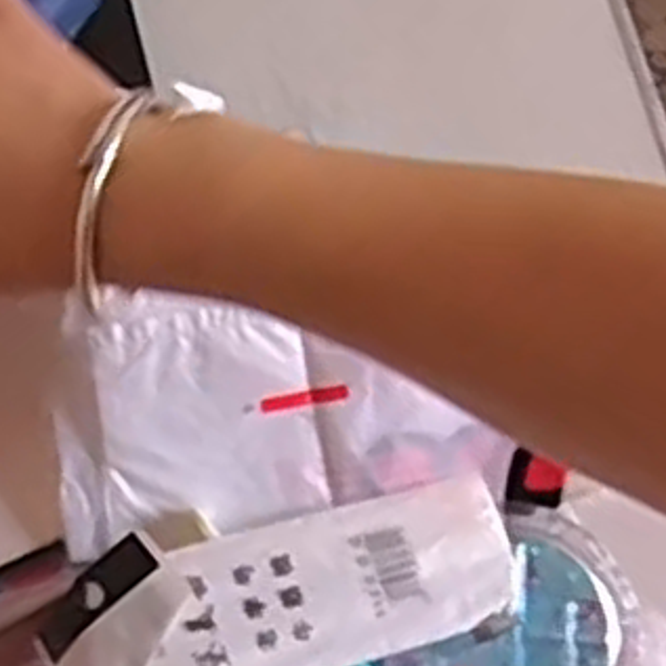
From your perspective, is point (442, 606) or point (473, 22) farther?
point (473, 22)

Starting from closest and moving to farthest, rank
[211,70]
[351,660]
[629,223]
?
1. [629,223]
2. [351,660]
3. [211,70]

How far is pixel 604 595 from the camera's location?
0.464 m

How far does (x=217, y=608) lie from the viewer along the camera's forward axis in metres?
0.425

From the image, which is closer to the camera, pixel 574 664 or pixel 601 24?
pixel 574 664

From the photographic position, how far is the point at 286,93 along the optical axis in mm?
500

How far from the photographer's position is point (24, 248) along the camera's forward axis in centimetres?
34.7

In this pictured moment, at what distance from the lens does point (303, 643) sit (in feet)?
1.401

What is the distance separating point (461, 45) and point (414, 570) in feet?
0.655

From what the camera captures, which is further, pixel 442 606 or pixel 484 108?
pixel 484 108

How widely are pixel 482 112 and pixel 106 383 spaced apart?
176mm

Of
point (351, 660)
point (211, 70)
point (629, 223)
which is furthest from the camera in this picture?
point (211, 70)

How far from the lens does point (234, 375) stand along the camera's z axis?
0.446 metres

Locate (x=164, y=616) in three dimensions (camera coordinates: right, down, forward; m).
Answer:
(-0.051, 0.085, 0.413)

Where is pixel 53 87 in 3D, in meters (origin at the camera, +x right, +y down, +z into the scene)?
(-0.077, -0.067, 0.364)

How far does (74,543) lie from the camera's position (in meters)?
0.441

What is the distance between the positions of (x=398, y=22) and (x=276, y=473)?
185 mm

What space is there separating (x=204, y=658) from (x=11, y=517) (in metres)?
0.081

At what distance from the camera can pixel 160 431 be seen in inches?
17.44

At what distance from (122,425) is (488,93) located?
187mm

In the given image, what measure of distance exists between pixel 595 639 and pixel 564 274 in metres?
0.197

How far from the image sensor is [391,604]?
439 millimetres

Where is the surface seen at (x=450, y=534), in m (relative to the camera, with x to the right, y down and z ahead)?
(0.038, 0.065, 0.453)
